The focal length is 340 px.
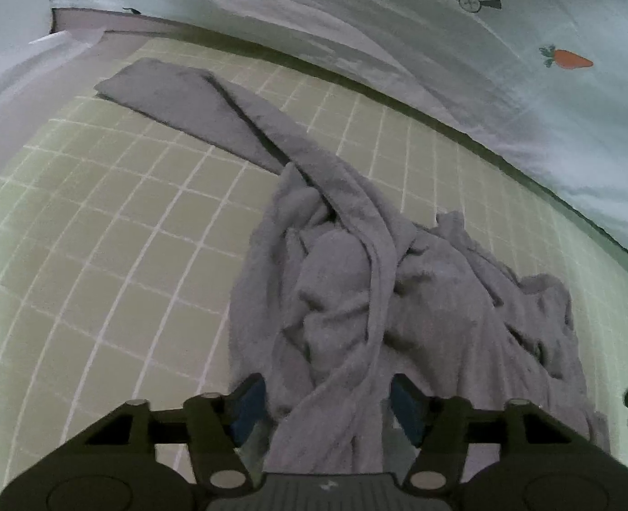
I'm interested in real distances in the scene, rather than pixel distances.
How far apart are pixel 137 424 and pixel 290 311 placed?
5.72 inches

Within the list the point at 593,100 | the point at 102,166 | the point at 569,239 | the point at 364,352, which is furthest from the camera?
the point at 569,239

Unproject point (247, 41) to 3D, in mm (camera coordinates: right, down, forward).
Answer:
(-103, -326, 436)

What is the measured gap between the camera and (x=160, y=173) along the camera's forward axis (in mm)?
275

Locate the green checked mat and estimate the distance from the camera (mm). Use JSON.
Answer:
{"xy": [101, 243], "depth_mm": 227}

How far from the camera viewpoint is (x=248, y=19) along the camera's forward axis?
0.366m

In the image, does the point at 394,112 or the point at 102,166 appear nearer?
the point at 102,166

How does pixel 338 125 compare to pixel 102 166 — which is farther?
pixel 338 125

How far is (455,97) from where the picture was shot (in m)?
0.407

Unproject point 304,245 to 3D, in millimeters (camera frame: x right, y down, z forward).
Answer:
(-7, -7, 252)

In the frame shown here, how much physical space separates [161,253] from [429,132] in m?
0.375

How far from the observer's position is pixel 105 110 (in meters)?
0.299

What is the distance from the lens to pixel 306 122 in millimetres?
364

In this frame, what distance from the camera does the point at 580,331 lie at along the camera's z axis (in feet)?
1.079

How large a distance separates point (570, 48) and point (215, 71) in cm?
45.3

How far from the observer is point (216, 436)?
0.071 metres

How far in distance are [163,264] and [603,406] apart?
51.3cm

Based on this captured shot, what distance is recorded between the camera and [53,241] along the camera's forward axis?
0.212m
